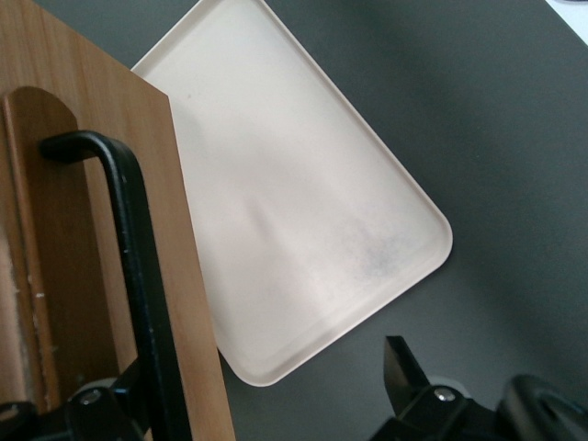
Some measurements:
What's the camera's distance to the spot at pixel [152, 137] (inches)? Number only.

8.4

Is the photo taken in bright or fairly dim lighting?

Fairly dim

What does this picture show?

A pale, empty tray lies on a dark grey surface, partly hidden by a wooden panel with a black handle, with black gripper parts along the bottom edge.

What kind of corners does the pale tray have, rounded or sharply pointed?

Rounded

Can you tell how far the spot at pixel [114, 113] is from the camera (inches)? Number only.

7.2

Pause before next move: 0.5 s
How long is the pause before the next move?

0.5 s

Tell me the distance from the viewpoint to the handle at [139, 249]. Give it in inches. Number only.

4.8

